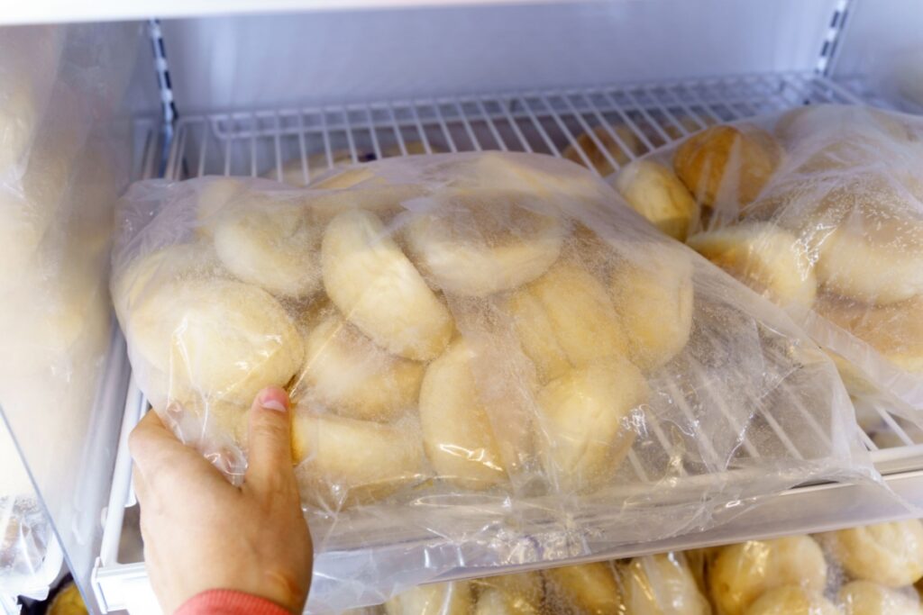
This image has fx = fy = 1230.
Longest visible extent of the frost-covered bread at (x=215, y=338)?

10.4 centimeters

Check the length of the bread roll at (x=484, y=239).

9.6 centimeters

